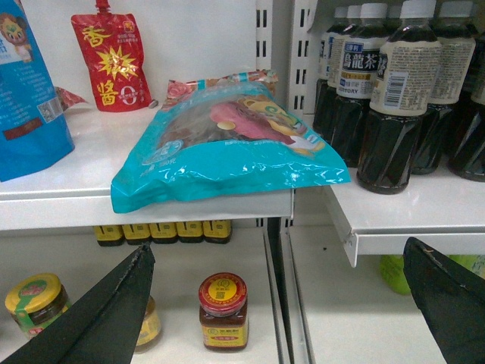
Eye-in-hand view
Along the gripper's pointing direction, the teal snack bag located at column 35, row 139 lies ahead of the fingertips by 0.232 metres.
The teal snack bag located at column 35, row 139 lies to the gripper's left.
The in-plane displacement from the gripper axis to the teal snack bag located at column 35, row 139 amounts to 0.234 metres to the left and 0.050 metres down.
